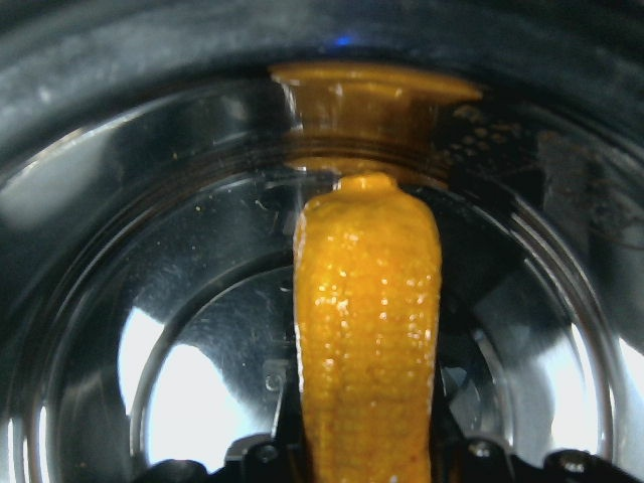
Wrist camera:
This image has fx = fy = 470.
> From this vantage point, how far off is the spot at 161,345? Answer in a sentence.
The distance from the camera to the spot at 161,345 comes out to 18.4 centimetres.
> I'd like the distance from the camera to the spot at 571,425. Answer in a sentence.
The camera depth at the spot at 571,425 is 17.5 centimetres.
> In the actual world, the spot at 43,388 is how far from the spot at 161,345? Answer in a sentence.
The segment joining the spot at 43,388 and the spot at 161,345 has a length of 4.2 centimetres.
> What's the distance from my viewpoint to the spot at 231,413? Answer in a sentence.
The estimated depth of the spot at 231,413 from the camera is 18.7 centimetres.
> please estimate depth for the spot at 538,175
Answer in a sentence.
The distance between the lens and the spot at 538,175 is 15.3 centimetres.
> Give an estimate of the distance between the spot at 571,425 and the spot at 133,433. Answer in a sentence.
The Euclidean distance from the spot at 571,425 to the spot at 133,433 measures 16.9 centimetres.
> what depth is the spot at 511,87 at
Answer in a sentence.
The range from the camera to the spot at 511,87 is 12.9 centimetres.
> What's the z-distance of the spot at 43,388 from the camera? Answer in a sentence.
Along the camera's viewing axis, the spot at 43,388 is 16.8 centimetres out.
